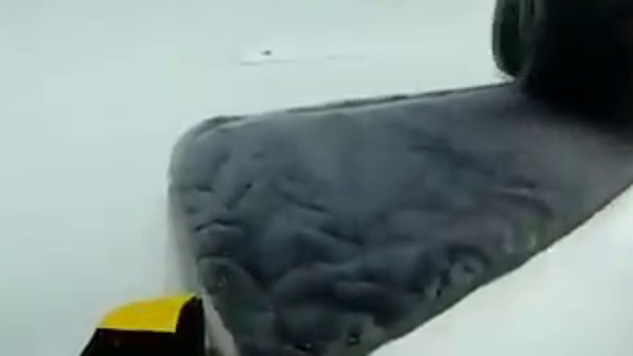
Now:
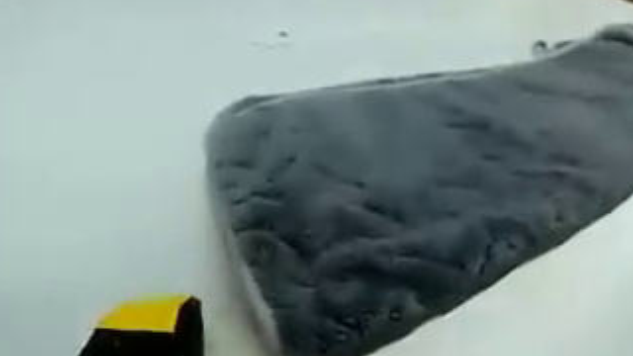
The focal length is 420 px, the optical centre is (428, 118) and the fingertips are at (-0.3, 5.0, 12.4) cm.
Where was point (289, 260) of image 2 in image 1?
[248, 286]
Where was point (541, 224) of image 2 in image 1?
[497, 248]
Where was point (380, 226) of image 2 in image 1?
[339, 251]
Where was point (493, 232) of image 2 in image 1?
[450, 256]
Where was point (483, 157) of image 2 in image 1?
[442, 180]
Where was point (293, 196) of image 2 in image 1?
[252, 223]
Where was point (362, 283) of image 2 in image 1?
[320, 309]
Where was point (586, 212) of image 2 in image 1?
[544, 235]
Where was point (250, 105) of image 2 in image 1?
[214, 126]
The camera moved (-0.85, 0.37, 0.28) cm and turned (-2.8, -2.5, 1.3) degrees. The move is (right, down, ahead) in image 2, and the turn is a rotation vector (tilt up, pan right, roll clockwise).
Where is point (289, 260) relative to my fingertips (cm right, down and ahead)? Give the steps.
Match in image 1: (248, 286)
Lens distortion: too large to triangulate
Depth by eye ≈ 13.9 cm
Right of the camera ≈ -5.0 cm
Down from the camera ≈ 5.1 cm
From the fingertips = (right, down, depth) - fingertips = (-5.0, 5.1, 13.9) - (-0.3, 5.0, 12.4) = (-4.7, 0.1, 1.5) cm
Between the fingers? maybe
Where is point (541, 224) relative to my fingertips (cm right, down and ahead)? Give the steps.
Match in image 1: (497, 248)
Lens distortion: too large to triangulate
Depth by eye ≈ 18.7 cm
Right of the camera ≈ 5.2 cm
Down from the camera ≈ 4.9 cm
From the fingertips = (right, down, depth) - fingertips = (5.2, 4.9, 18.7) - (-0.3, 5.0, 12.4) = (5.5, -0.1, 6.3) cm
Between the fingers? no
